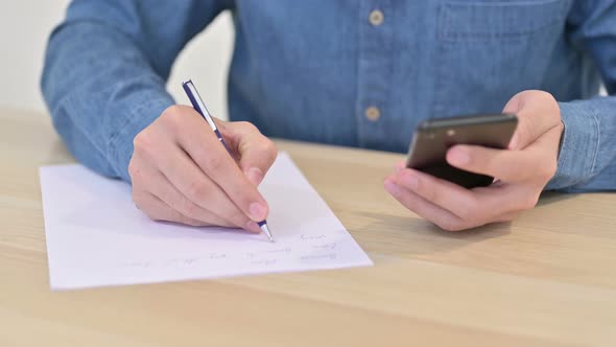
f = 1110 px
**Question:** Estimate the true distance between the white paper near 178,250 and the smartphone near 458,134. Report lengths in cm.
**Answer:** 20.9 cm

**Question:** Along the viewing direction, how far away is the smartphone near 458,134 (cm)?
**Answer:** 71.7 cm

